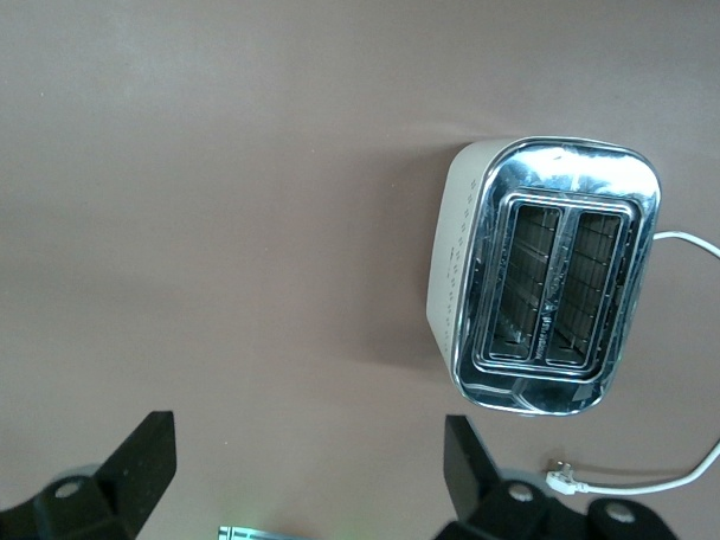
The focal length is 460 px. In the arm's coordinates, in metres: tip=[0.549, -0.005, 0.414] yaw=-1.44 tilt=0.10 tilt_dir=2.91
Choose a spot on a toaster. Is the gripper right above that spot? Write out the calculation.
Toaster: pixel (547, 219)
Going straight down, the gripper lands at: (343, 235)
Offset right in the picture ≈ 0.188 m
Offset up in the picture ≈ 0.039 m
Picture right, in the arm's axes = (cos(yaw), sin(yaw)) = (cos(-1.44), sin(-1.44)) = (0.130, -0.991)
Picture up, in the arm's axes = (-sin(yaw), cos(yaw)) = (0.991, 0.130)
Move = offset right × picture right + offset up × picture up = 0.188 × (0.130, -0.991) + 0.039 × (0.991, 0.130) = (0.063, -0.181) m
New position = tip + move = (0.549, -0.005) + (0.063, -0.181) = (0.612, -0.186) m
Distance to move = √(0.063² + (-0.181)²) = 0.192 m
Lined up (within 0.02 m)? 0.192 ≥ 0.02, so no
